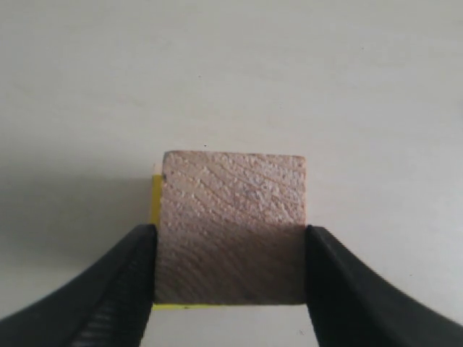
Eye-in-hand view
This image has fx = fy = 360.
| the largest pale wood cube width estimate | 1.8 inches |
